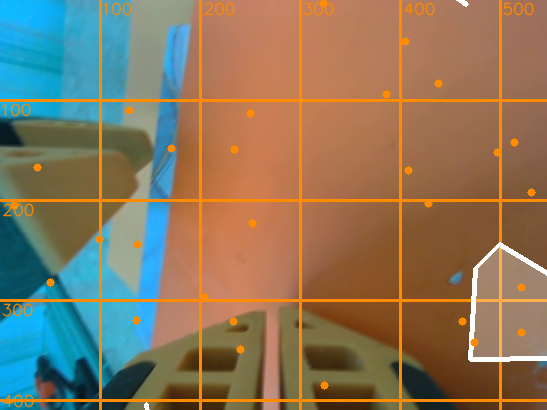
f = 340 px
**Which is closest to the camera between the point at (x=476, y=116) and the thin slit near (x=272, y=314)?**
the point at (x=476, y=116)

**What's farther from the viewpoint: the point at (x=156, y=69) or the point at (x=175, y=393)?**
the point at (x=156, y=69)

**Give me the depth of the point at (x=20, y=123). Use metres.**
approximately 0.159m

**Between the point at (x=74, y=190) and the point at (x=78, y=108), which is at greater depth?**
the point at (x=78, y=108)

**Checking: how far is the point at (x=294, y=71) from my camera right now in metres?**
approximately 0.092m

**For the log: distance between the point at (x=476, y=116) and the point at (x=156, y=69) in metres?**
approximately 0.284m

